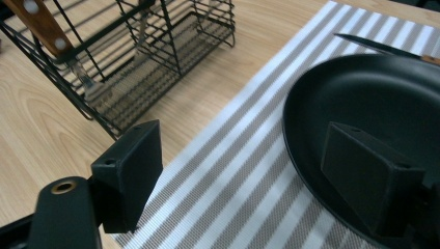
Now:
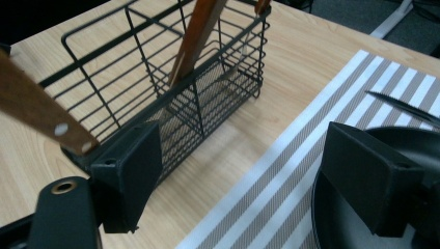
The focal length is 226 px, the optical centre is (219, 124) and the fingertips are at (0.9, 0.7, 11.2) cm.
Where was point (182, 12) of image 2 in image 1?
out of view
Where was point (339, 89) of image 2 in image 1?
[310, 34]
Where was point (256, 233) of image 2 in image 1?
[235, 155]
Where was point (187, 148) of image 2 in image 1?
[162, 89]
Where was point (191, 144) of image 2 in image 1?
[166, 86]
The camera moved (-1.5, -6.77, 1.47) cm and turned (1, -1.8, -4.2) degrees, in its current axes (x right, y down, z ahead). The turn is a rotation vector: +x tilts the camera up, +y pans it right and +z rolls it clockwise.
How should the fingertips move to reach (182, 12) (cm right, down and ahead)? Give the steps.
Same point in image 1: out of view, so can't triangulate
Depth ≈ 22.9 cm
Right of the camera = (x − centre x) × depth ÷ focal length = (182 − 219) × 22.9 ÷ 226 = -3.7 cm
Down from the camera = (y − centre y) × depth ÷ focal length = (12 − 124) × 22.9 ÷ 226 = -11.3 cm
Offset = (right, down, depth) − fingertips = (-3.7, -11.3, 22.9) − (0.9, 0.7, 11.2) = (-4.6, -12.0, 11.7) cm
Is that point where the fingertips would close? no
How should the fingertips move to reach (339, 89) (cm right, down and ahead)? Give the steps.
Same point in image 1: (310, 34)
Lens distortion: small
With the camera's turn undone = (310, 34) rotated by (-1, 1.8, 4.2) degrees = (324, 45)
Shift in y = 45 − 89 = -44 px
Pixels from centre = 45 − 124 = -79 px
Depth = (focal length × move down − pixels from centre × move ahead) ÷ shift = (226 × (-6.77) − (-79) × 1.47) ÷ (-44) = (-1530.02 − (-116.13)) ÷ (-44) = -1413.89 ÷ (-44) = 32.1 cm
Right of the camera = (x − centre x) × depth ÷ focal length = (339 − 219) × 32.1 ÷ 226 = 17.0 cm
Down from the camera = (y − centre y) × depth ÷ focal length = (89 − 124) × 32.1 ÷ 226 = -5.0 cm
Offset = (right, down, depth) − fingertips = (17.0, -5.0, 32.1) − (0.9, 0.7, 11.2) = (16.1, -5.7, 20.9) cm
Is that point where the fingertips would close? no
